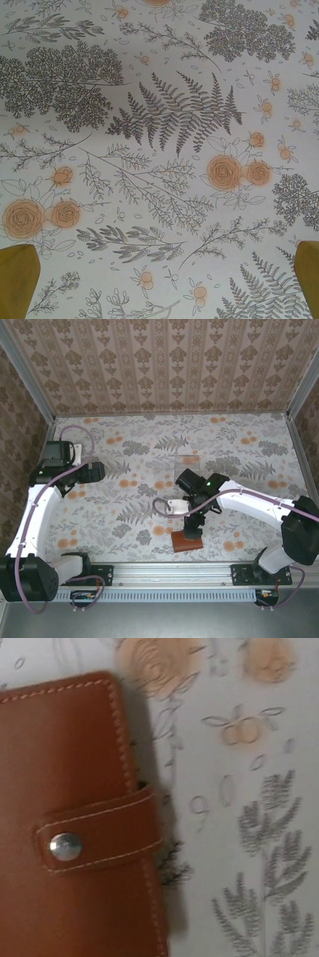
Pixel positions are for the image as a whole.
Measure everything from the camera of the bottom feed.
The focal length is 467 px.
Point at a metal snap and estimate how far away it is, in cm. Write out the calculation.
Position in the image: (66, 844)
Endpoints: (49, 847), (81, 847)
Size in the image = 81 − 49 = 32 px
True size ≈ 1.0 cm
Depth = focal length × true size ÷ size in the image = 467 × 1.0 ÷ 32 = 14.6 cm
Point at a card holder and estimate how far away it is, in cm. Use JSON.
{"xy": [22, 780], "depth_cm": 15.2}
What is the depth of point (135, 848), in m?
0.153
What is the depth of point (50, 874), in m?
0.156
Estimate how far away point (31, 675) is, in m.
0.170
